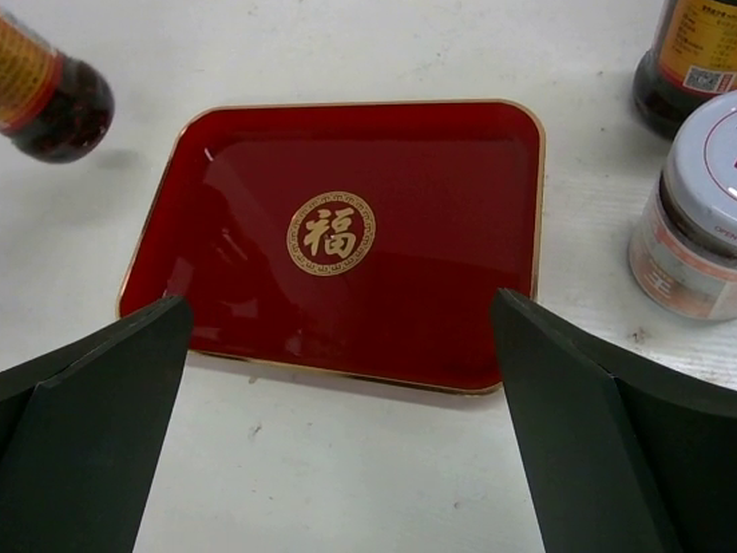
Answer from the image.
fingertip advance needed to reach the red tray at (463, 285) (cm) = 8
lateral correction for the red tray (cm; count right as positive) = 6
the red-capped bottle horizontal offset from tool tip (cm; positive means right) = 15
